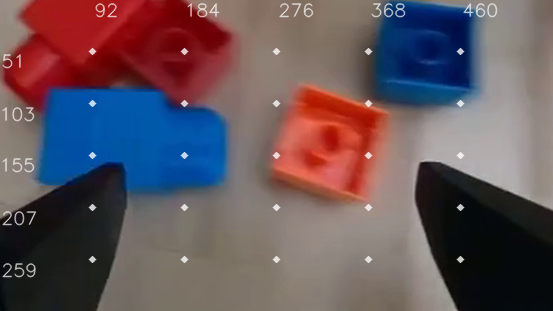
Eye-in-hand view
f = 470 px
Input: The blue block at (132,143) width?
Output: It measures about 3.2 cm.
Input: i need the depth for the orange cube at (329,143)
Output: Approximately 16.0 cm.
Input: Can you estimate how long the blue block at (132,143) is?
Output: 6.0 cm.
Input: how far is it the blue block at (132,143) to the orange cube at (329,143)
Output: Close to 6.5 cm.
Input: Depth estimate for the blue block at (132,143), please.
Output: I'd say 14.9 cm.
